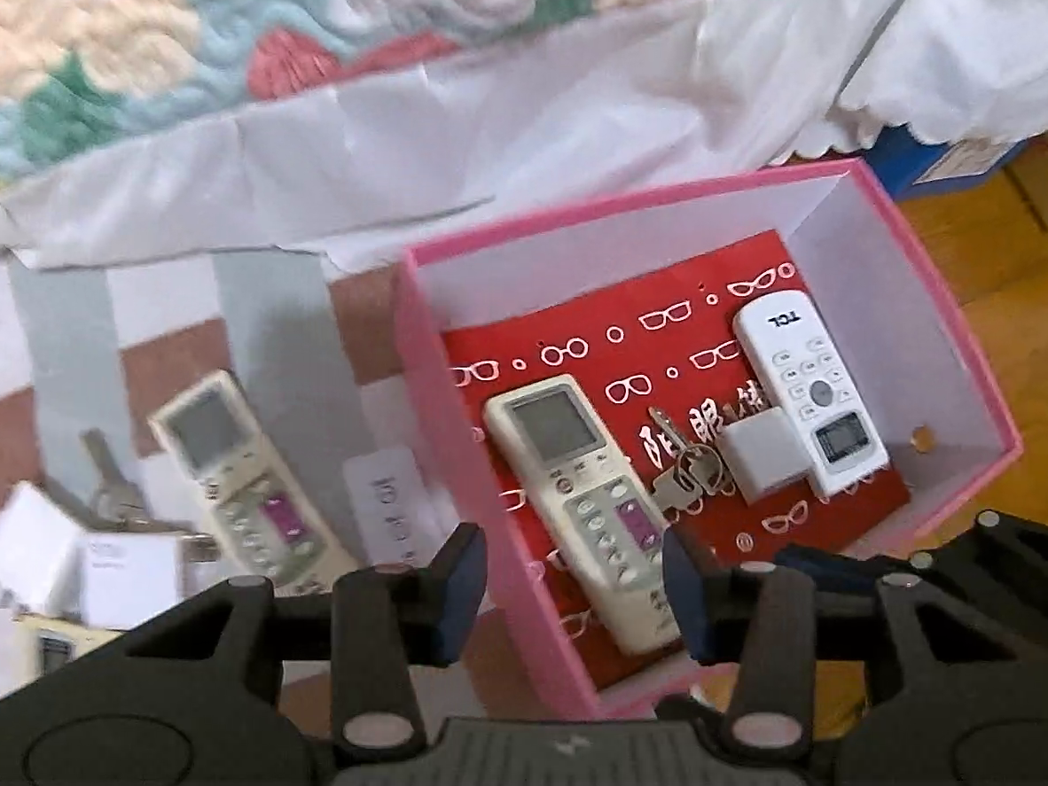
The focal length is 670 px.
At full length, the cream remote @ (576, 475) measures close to 14.0 centimeters.
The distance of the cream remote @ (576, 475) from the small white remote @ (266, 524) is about 15.4 centimeters.
